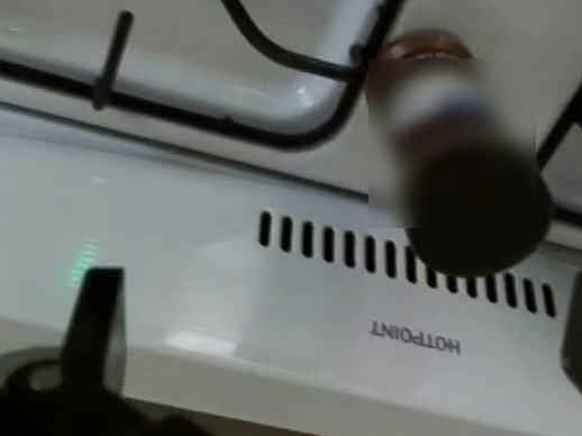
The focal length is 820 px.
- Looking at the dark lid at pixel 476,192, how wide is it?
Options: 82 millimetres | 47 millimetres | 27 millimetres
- 47 millimetres
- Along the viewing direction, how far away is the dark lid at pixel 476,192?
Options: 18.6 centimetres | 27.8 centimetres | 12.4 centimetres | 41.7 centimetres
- 27.8 centimetres
